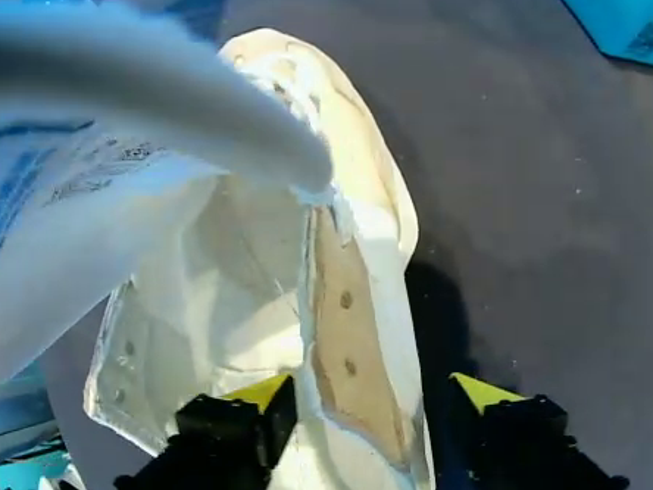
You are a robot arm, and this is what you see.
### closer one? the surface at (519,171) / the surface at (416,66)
surface at (519,171)

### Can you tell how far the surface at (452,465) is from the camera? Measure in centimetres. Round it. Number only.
14

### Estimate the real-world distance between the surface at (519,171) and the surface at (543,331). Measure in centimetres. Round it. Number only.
10

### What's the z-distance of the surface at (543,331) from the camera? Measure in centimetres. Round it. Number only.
14

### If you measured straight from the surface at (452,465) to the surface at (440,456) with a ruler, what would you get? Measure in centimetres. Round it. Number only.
1

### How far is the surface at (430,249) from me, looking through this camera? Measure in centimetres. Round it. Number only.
16

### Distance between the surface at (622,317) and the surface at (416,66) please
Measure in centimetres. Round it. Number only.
21

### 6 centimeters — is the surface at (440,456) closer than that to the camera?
No.

